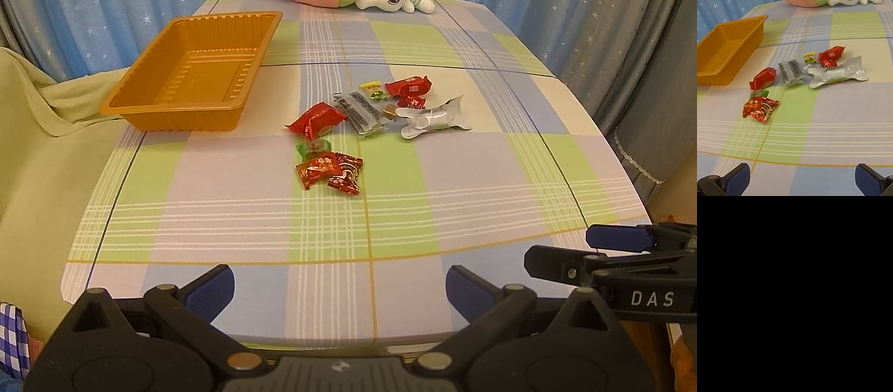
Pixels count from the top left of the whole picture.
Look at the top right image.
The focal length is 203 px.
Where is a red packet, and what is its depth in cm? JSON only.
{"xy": [764, 77], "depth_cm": 41.2}
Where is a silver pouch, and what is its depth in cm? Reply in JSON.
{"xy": [837, 72], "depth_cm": 37.5}
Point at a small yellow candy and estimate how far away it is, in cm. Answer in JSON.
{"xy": [809, 56], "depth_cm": 44.8}
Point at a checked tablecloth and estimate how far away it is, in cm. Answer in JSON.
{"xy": [857, 120], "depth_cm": 32.0}
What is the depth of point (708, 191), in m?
0.075
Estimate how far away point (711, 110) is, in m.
0.428
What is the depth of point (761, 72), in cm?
41.5
